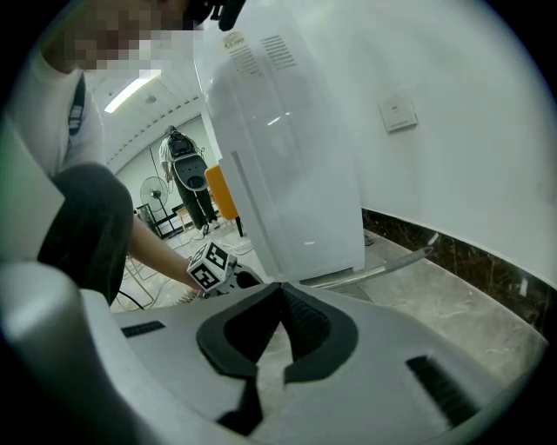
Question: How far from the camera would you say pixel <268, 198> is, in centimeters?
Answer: The camera is separated from pixel <268, 198> by 28.9 centimeters.

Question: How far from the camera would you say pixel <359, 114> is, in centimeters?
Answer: The camera is separated from pixel <359, 114> by 29.2 centimeters.

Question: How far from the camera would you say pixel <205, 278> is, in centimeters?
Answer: The camera is separated from pixel <205, 278> by 24.2 centimeters.

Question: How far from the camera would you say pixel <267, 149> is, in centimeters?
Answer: The camera is separated from pixel <267, 149> by 25.1 centimeters.

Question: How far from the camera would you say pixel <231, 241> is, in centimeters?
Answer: The camera is separated from pixel <231, 241> by 92.4 centimeters.

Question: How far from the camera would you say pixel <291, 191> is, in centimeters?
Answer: The camera is separated from pixel <291, 191> by 27.9 centimeters.

